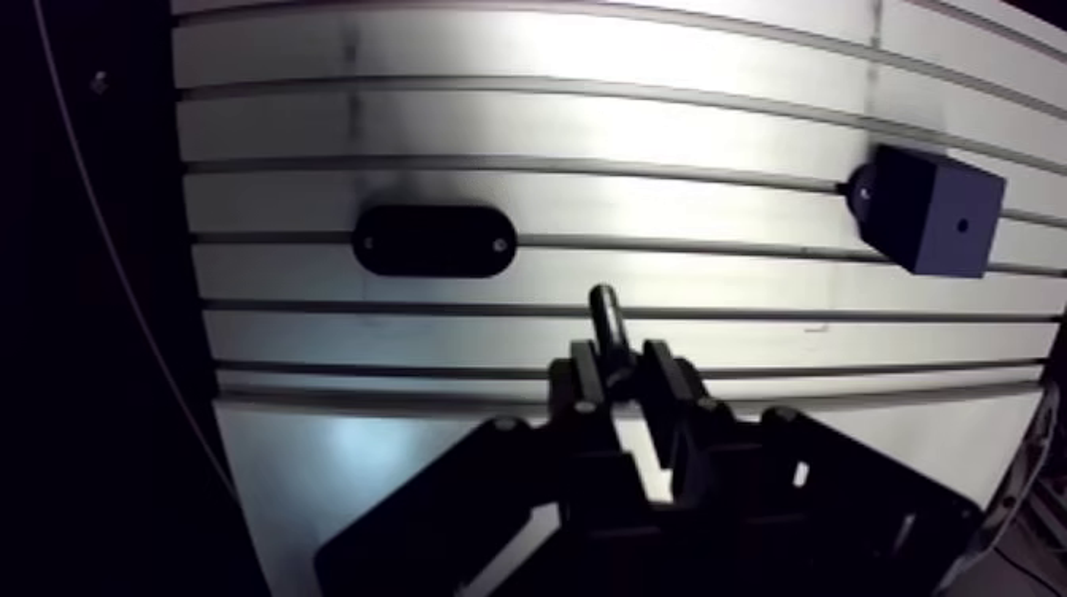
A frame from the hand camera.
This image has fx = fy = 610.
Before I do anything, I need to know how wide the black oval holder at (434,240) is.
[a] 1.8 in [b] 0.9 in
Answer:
[a]
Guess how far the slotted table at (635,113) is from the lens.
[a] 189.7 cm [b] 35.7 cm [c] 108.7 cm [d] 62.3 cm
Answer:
[b]
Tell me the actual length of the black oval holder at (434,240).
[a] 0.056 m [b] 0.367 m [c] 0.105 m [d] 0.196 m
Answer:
[c]
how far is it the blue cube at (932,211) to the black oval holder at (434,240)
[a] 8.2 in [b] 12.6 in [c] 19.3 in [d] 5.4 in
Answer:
[b]
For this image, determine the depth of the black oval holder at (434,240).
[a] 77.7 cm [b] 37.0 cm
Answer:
[b]
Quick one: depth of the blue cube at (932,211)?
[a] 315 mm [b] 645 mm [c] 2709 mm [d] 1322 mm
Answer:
[a]
